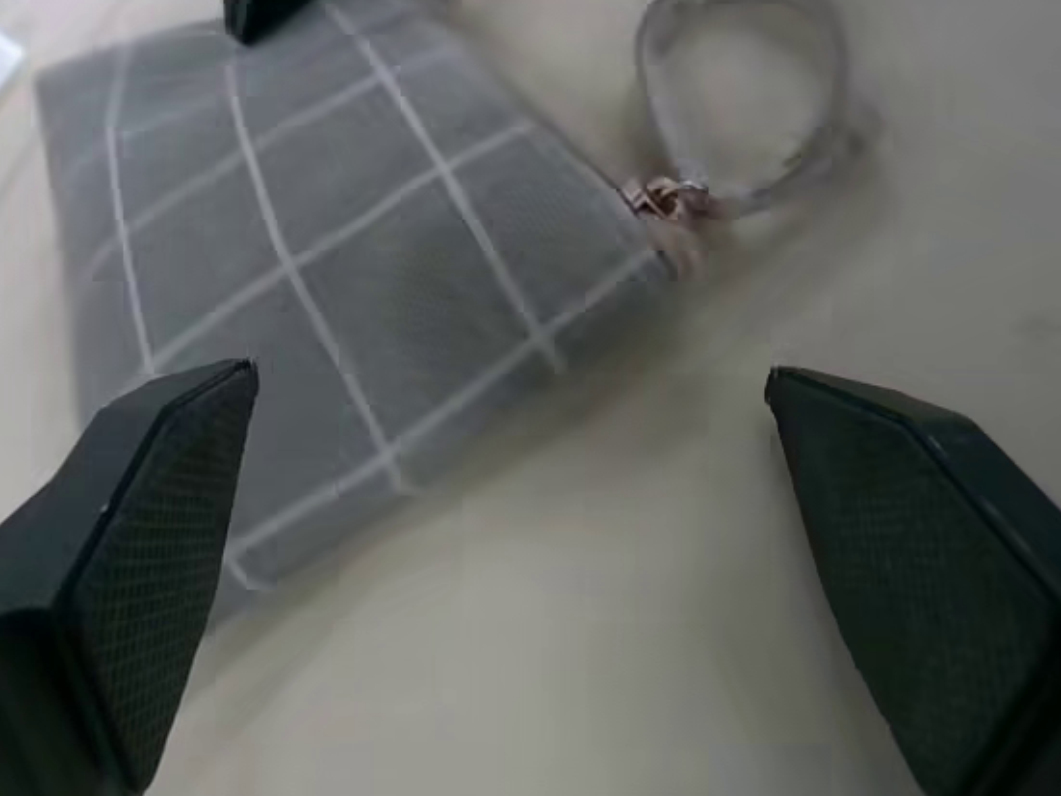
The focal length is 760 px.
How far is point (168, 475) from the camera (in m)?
0.070
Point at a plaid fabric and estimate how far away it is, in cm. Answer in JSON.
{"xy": [332, 203], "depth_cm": 14.2}
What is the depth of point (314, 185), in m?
0.146
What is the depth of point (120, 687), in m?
0.062
